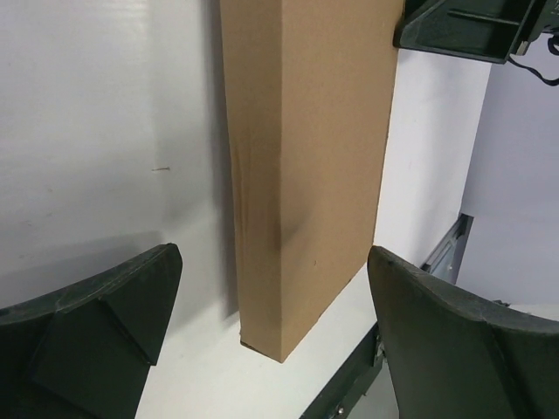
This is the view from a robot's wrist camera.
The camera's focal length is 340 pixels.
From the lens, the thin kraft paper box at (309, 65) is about 14.4 cm away.
